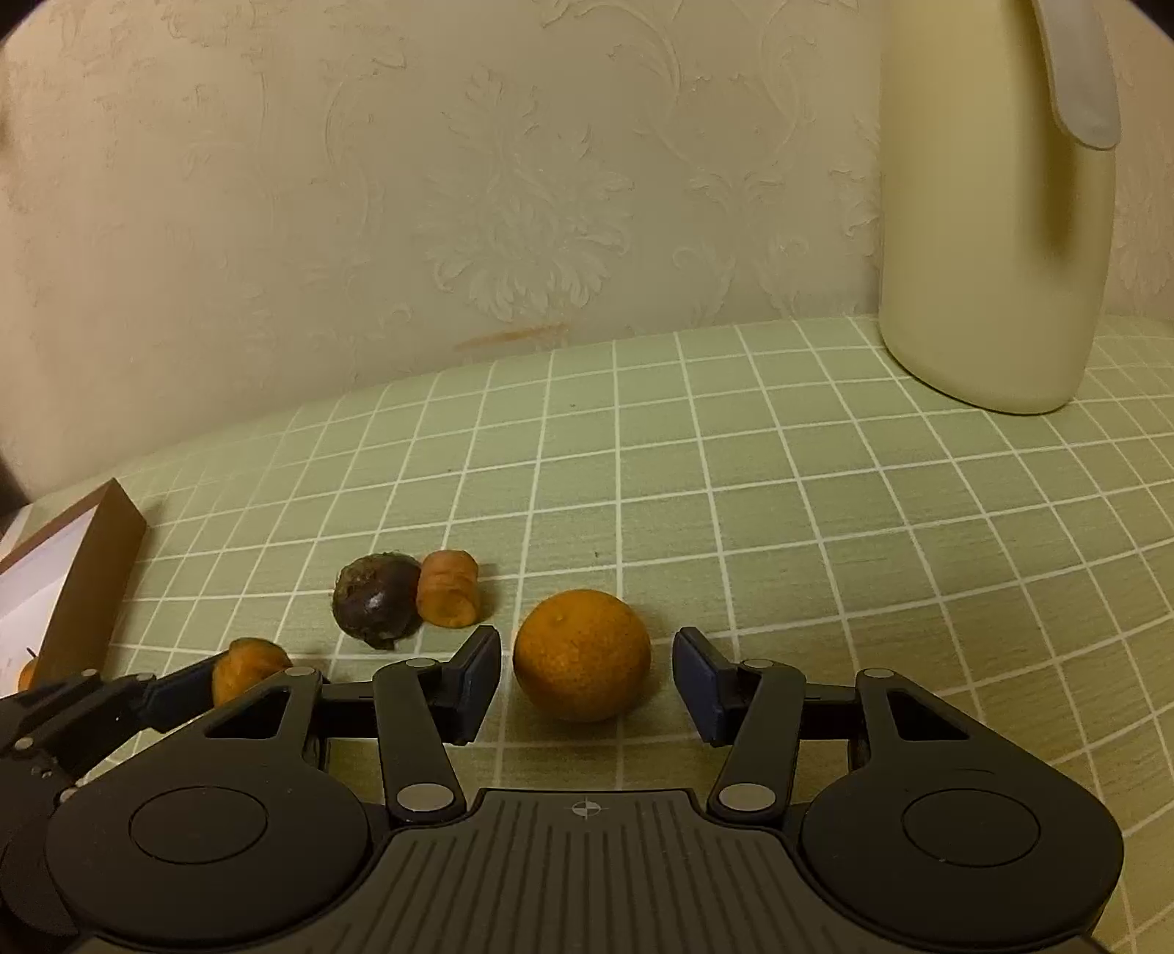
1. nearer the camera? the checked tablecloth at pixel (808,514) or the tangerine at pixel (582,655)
tangerine
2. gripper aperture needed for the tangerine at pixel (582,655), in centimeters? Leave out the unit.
3.9
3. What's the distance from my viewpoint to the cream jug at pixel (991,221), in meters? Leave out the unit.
0.160
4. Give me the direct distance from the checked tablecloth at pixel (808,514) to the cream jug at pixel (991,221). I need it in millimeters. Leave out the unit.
153
